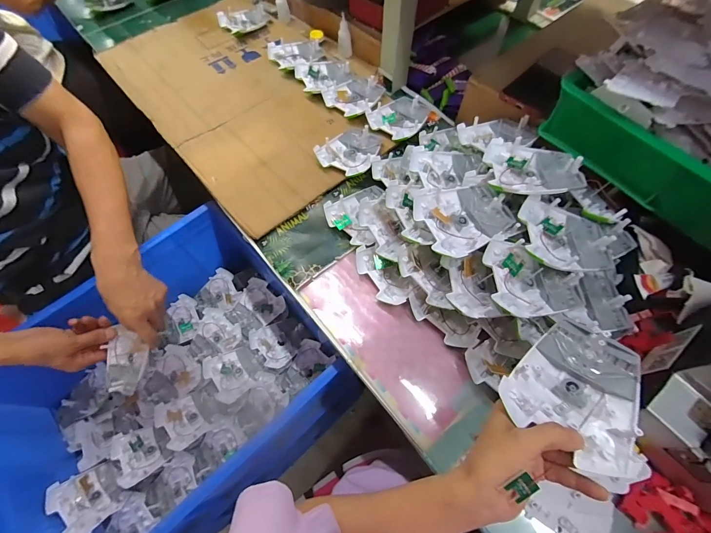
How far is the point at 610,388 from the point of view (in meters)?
0.275

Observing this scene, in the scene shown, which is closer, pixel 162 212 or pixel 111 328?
pixel 111 328

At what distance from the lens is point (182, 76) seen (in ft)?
2.340

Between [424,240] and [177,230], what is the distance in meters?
0.460

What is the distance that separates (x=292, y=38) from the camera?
2.430ft

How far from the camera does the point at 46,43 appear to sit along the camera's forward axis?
3.102 ft

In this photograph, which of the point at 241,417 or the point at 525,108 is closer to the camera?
the point at 525,108

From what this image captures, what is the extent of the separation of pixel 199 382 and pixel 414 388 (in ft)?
1.501

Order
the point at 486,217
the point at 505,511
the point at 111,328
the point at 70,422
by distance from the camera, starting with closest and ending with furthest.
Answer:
the point at 505,511, the point at 486,217, the point at 111,328, the point at 70,422

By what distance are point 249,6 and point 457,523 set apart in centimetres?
103.3

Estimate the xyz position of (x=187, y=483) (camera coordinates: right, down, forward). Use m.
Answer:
(-0.287, 0.371, 0.566)

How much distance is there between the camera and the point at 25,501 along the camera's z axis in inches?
19.99

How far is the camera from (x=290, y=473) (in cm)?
101.3

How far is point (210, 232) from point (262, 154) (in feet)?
0.645

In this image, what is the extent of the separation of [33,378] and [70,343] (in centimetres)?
31.3

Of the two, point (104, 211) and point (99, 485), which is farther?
point (99, 485)

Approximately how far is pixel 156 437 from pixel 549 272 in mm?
718

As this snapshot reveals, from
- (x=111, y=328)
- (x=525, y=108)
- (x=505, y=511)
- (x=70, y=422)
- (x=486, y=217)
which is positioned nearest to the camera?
(x=505, y=511)

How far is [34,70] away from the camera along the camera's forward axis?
1.562 ft

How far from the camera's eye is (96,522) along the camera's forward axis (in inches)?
21.01

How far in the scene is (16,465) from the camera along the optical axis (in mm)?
547

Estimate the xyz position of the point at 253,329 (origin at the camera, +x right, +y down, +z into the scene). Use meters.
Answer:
(-0.211, 0.130, 0.685)

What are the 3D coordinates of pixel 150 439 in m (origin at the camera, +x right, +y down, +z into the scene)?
(-0.385, 0.325, 0.621)
